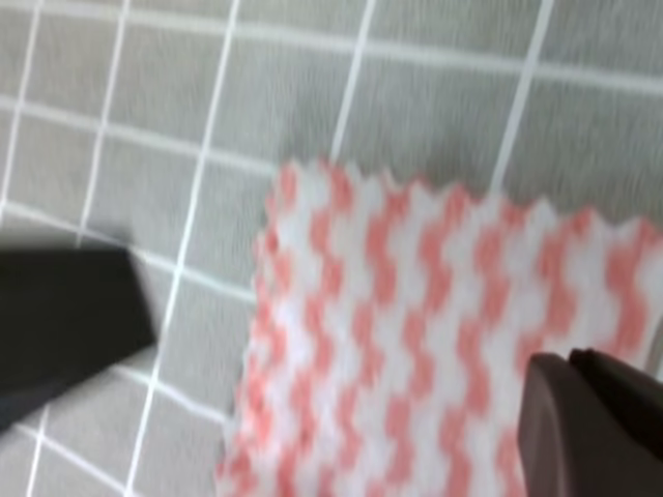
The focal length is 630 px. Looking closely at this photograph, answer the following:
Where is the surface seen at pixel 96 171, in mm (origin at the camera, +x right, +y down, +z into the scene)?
(-81, -35, 231)

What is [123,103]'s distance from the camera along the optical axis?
22.5 centimetres

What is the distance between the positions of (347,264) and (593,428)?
0.104 meters

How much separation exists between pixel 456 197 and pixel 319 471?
8.7 centimetres

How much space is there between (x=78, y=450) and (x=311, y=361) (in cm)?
10.6

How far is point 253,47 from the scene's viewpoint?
0.649ft

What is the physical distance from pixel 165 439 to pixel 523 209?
137mm

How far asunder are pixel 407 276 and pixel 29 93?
0.175 metres

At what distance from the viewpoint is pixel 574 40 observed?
0.152m

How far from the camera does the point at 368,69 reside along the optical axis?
0.179m

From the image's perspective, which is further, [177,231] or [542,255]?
[177,231]

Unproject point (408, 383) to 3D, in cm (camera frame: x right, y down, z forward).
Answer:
(2.4, 3.2, 17.0)

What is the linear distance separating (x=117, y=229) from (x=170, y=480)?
0.291 feet

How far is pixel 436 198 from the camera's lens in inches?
6.58

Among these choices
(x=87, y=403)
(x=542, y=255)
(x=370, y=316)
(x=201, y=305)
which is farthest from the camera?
(x=87, y=403)

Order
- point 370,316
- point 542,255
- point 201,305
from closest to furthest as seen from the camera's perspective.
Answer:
1. point 542,255
2. point 370,316
3. point 201,305

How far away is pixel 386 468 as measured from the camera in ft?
0.567

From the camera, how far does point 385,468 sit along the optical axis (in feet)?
0.567

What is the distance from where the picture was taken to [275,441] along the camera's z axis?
19.1 centimetres

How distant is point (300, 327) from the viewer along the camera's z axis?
18.7cm

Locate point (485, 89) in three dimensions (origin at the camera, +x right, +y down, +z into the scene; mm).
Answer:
(42, -45, 162)

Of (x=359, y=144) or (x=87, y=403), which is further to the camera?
(x=87, y=403)
